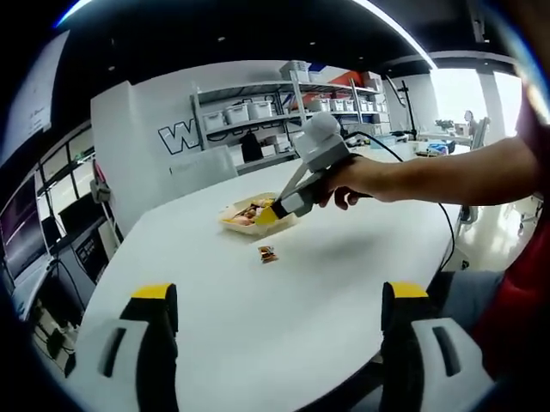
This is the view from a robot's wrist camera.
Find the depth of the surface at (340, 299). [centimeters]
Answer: 19.2
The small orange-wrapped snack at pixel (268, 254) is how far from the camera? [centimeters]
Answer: 31.6
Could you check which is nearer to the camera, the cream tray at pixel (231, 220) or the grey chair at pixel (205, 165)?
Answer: cream tray
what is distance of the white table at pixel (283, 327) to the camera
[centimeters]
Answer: 17.5
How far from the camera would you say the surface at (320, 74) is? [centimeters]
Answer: 259.2
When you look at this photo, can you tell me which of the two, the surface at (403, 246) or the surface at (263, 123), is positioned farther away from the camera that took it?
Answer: surface at (263, 123)
